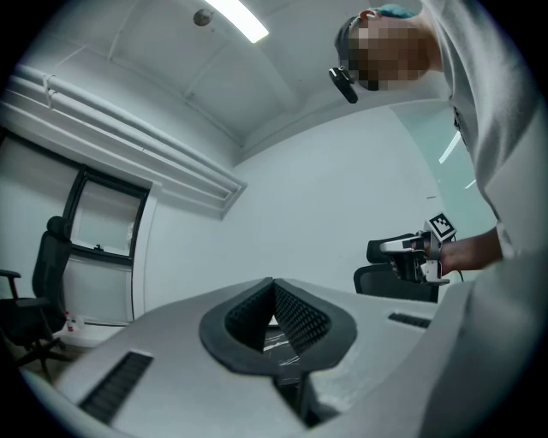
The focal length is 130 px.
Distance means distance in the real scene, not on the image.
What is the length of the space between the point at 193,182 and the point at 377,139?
86.26 inches

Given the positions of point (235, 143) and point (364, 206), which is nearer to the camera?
point (364, 206)

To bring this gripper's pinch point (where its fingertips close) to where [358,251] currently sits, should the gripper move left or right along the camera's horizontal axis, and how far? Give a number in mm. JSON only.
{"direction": "right", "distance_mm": 615}

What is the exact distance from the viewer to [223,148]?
1984mm

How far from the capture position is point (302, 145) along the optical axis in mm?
1399

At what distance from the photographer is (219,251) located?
1.74m

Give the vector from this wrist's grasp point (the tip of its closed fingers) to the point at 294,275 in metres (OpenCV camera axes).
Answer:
(0.172, 0.443, 0.966)

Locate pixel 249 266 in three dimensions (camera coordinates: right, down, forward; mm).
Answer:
(-277, 534, 1378)

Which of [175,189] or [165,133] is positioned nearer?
[165,133]

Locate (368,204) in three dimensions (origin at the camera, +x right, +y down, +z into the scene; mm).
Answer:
(739, -115, 885)

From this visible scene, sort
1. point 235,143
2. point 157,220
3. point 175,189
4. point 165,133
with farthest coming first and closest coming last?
point 235,143 > point 175,189 > point 157,220 > point 165,133

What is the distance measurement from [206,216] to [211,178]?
1.804ft

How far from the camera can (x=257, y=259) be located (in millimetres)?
1344

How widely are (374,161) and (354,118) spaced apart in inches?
25.36

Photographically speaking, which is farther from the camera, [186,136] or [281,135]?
[281,135]

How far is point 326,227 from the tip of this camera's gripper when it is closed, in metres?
1.02

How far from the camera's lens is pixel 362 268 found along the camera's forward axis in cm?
68.8

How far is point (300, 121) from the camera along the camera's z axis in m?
1.76

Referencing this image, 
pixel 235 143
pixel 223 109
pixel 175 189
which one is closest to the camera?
pixel 175 189

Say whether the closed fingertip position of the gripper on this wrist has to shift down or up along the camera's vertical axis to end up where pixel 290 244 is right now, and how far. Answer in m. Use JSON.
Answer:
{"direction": "down", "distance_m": 0.185}

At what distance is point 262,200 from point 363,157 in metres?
1.15

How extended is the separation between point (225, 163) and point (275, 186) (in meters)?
1.10

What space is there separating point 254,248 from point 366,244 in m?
1.07

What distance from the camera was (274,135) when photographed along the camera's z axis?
78.14 inches

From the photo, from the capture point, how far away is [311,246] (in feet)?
3.50

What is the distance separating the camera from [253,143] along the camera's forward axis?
7.160 ft

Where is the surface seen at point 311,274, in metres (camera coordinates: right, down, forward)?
(0.304, 0.461, 1.001)
